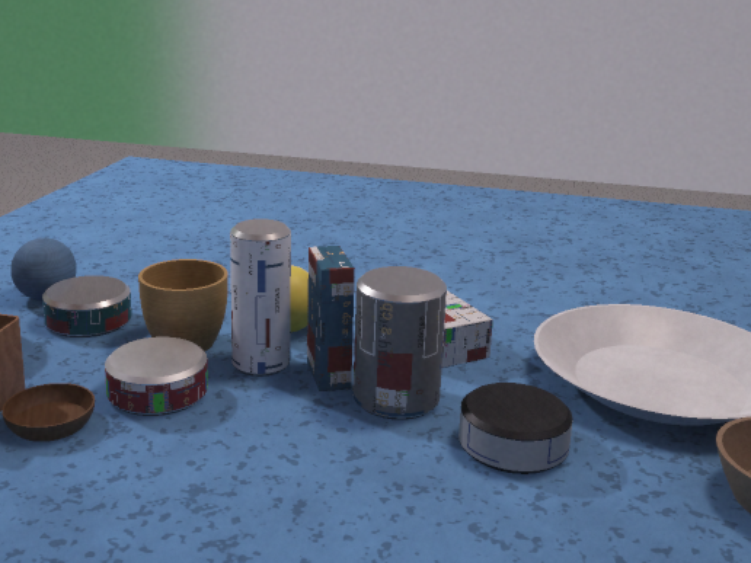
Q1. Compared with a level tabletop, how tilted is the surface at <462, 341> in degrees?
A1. 90°

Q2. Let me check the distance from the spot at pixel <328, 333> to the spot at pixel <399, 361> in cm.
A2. 7.6 centimetres

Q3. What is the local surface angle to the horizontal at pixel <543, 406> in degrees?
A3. 0°

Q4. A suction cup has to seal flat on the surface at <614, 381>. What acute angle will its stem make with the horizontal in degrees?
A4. 90°

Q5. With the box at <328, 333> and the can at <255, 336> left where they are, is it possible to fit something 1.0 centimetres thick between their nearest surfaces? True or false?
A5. true

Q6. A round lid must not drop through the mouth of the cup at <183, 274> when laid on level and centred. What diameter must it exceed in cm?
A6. 7.6 centimetres

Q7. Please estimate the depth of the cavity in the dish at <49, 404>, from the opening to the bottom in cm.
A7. 1.4 centimetres

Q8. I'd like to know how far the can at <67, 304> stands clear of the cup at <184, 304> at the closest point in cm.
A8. 3.4 centimetres

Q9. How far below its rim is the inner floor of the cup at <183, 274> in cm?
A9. 6.3 centimetres

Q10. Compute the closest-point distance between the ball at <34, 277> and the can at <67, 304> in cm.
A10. 0.8 centimetres

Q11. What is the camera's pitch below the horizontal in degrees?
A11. 21°

